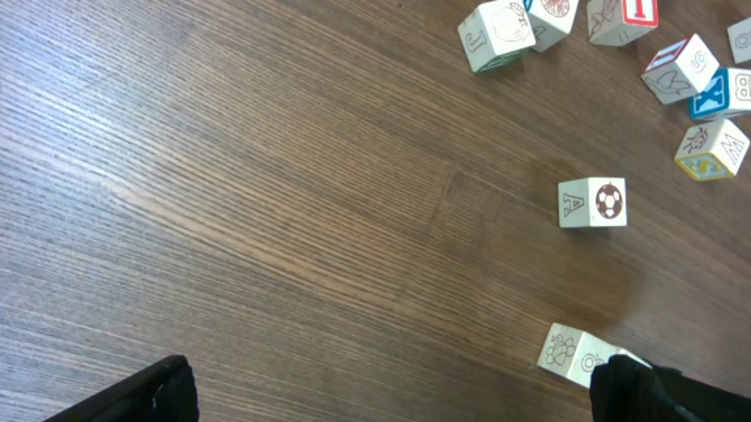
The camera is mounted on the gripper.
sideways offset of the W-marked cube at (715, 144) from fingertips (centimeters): right by 22.1
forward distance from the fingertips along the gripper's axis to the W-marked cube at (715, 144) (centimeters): 22.1
